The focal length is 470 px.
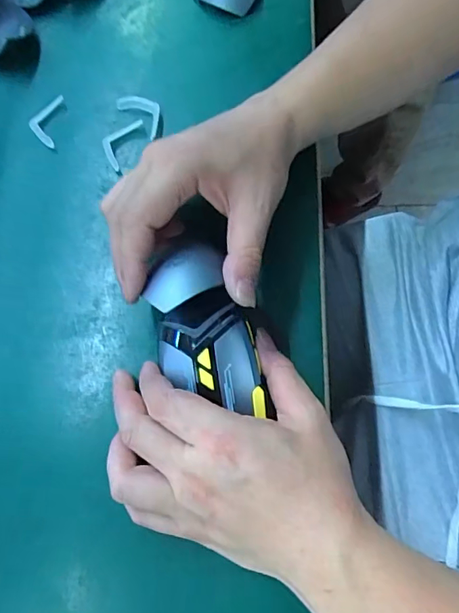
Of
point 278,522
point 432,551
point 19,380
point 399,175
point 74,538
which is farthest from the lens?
point 399,175

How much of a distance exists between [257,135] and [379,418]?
27.5cm

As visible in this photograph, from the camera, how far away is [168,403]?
261 millimetres

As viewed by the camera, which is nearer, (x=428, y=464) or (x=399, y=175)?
(x=428, y=464)

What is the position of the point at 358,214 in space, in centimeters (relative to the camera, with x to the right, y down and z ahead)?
(30.0, -21.3, 109.0)

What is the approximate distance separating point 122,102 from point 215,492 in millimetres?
310

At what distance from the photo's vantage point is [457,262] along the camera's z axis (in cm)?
43.8

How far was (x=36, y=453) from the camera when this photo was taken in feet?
1.008

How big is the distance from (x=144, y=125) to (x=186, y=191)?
5.76 inches

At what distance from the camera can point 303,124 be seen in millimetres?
314

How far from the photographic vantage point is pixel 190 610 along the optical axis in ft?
0.890

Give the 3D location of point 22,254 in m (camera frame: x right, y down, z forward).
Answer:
(-0.155, -0.039, 0.352)

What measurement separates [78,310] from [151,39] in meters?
0.253

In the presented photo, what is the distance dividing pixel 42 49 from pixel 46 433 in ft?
1.104

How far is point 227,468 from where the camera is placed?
0.240 meters

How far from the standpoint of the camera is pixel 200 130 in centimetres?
28.4

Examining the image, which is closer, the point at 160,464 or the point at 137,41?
the point at 160,464

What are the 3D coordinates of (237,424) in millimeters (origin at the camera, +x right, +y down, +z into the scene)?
(5, 63, 250)

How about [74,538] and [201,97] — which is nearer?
[74,538]

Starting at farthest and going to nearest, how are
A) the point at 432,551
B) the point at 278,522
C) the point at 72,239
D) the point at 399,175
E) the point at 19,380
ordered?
the point at 399,175 > the point at 432,551 > the point at 72,239 > the point at 19,380 > the point at 278,522

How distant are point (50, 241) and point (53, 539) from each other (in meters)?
0.206

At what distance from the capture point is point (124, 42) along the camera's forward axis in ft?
1.353

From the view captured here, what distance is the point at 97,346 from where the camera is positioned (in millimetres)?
326
